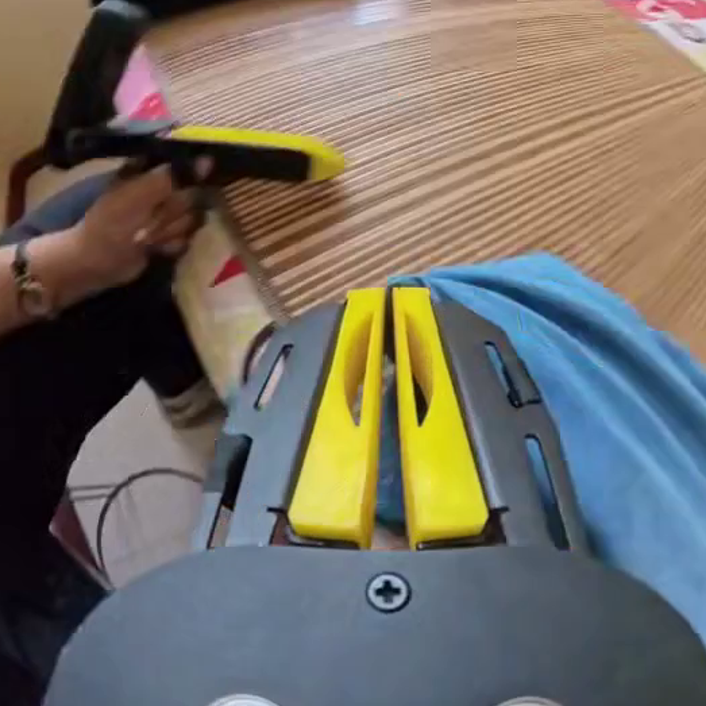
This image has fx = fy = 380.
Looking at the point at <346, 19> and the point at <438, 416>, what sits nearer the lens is the point at <438, 416>.
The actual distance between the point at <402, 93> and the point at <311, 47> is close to 12.2 centimetres.
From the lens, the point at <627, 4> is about 37.5 centimetres away.
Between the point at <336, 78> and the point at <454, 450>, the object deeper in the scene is the point at <336, 78>.
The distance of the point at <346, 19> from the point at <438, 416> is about 45.2 centimetres.
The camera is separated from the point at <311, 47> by 30.0 centimetres.
